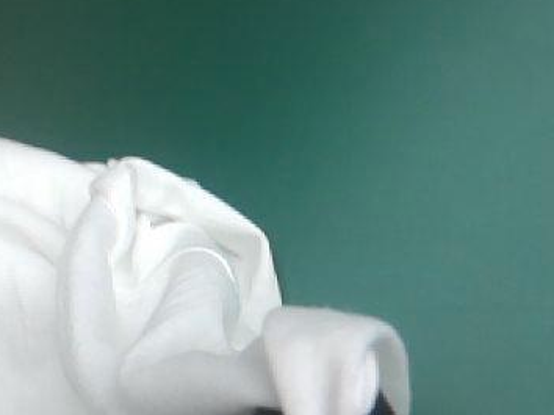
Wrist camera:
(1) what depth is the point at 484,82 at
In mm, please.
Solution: About 285 millimetres
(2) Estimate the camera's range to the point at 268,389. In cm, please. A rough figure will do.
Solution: About 11 centimetres
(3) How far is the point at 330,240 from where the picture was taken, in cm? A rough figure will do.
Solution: About 27 centimetres
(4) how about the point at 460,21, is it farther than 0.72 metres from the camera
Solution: No
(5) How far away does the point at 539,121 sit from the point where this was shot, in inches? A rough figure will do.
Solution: About 11 inches
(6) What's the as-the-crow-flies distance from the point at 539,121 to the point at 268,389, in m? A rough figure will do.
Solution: About 0.20 metres
